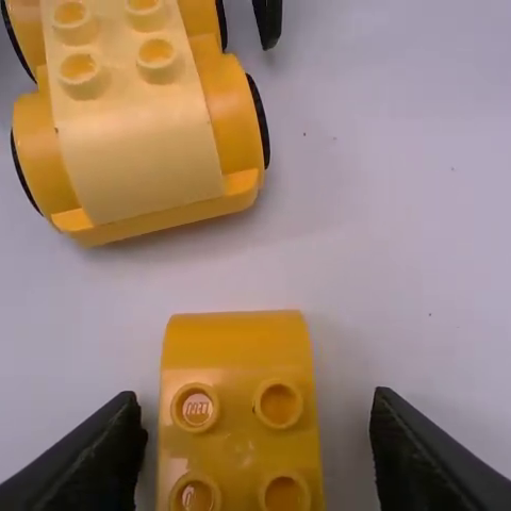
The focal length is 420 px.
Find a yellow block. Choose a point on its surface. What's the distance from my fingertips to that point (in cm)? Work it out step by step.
Where the fingertips would meet: at (256, 413), depth ≈ 9.5 cm
Yellow block: at (238, 425), depth ≈ 7.9 cm
Ahead = object depth - fingertip depth = 7.9 - 9.5 = -1.6 cm
Right of the fingertips ≈ -0.3 cm
Down from the fingertips ≈ -0.3 cm
Straight-line distance = √(ahead² + right² + down²) = √((-1.6)² + (-0.3)² + (-0.3)²) = 1.7 cm
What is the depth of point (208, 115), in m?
0.090
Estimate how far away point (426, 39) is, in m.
0.146
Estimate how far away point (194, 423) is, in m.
0.080
